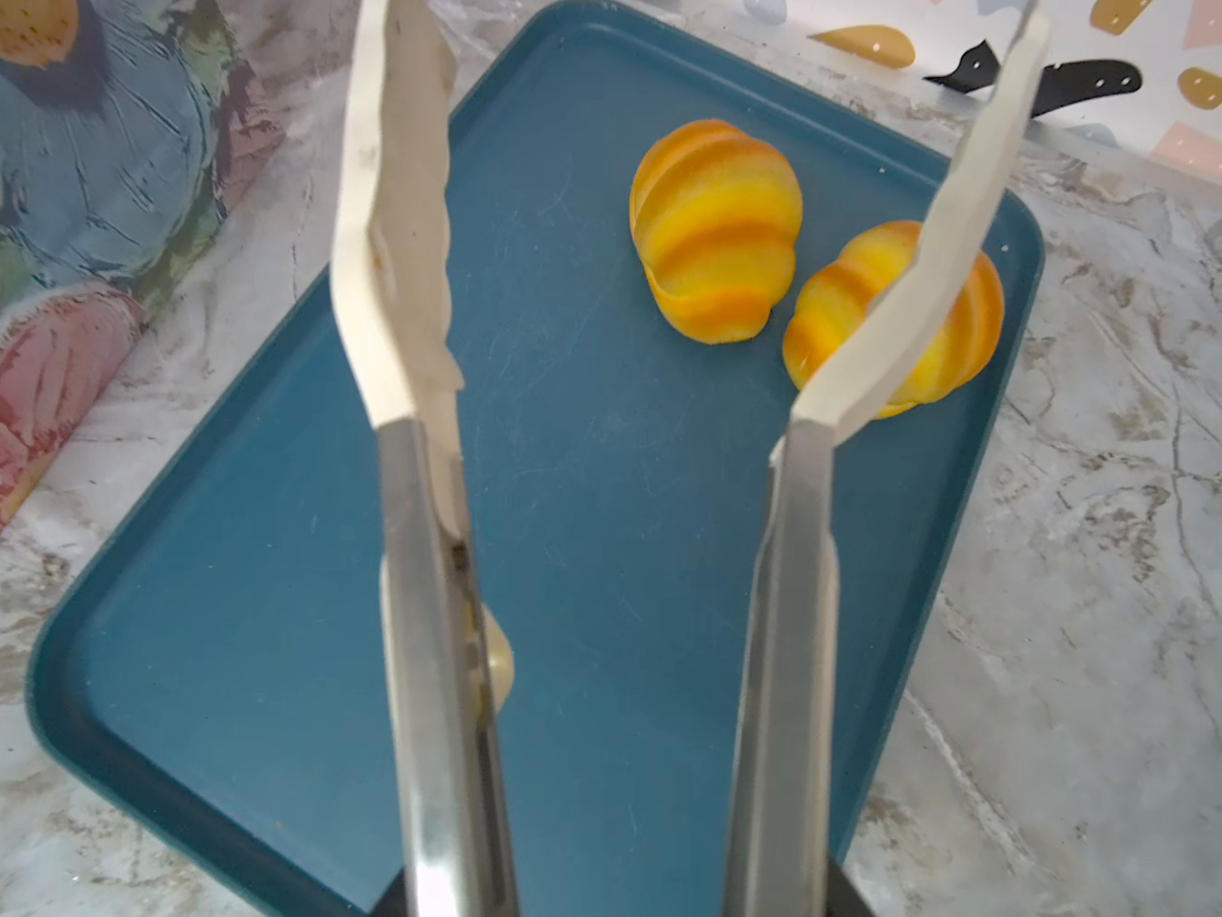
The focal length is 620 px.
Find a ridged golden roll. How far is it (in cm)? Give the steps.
Position in the image: (715, 203)
Endpoints: (632, 231), (799, 231)
Size in pixels = 799 − 632 = 167 px
Physical size ≈ 6.5 cm
Distance from the camera = focal length × physical size / size in pixels = 620 × 6.5 / 167 = 24.1 cm
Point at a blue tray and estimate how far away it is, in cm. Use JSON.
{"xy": [208, 700], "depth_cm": 21.3}
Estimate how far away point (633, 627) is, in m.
0.225
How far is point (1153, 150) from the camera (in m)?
0.341
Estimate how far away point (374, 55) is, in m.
0.099
